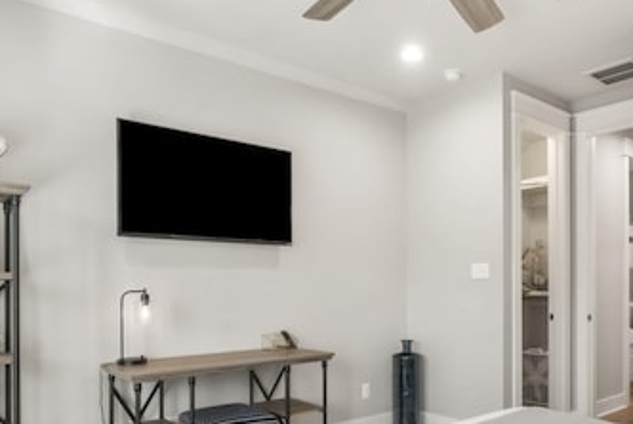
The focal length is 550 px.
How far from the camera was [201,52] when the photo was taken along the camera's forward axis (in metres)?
3.72

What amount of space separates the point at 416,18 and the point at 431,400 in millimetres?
2753

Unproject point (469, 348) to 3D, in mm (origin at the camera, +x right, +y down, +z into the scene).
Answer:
(1151, 1017, 3870)

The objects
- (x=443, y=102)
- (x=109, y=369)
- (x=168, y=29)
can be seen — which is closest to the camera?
(x=109, y=369)

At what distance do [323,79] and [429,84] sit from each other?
2.62ft

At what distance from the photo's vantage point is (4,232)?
298cm

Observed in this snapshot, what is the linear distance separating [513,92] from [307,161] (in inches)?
61.8

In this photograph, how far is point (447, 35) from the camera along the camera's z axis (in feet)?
11.3

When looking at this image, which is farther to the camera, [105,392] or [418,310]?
[418,310]

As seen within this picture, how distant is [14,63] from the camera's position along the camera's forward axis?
315 cm

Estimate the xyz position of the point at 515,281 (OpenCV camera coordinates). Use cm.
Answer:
(145, 50, 376)

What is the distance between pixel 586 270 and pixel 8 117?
397 cm

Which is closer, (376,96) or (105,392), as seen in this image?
(105,392)

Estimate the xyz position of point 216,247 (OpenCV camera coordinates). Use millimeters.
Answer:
(-613, 246, 3643)

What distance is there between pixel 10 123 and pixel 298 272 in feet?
6.01

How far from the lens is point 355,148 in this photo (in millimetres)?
4351

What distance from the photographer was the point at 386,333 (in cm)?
429

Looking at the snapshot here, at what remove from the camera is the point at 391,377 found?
4.28 meters

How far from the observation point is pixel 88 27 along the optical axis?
337cm

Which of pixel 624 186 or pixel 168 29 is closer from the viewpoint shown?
pixel 168 29

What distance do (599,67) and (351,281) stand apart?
2323 mm

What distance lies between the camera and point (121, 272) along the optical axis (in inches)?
129

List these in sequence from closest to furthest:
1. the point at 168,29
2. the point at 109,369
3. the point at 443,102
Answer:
the point at 109,369 → the point at 168,29 → the point at 443,102
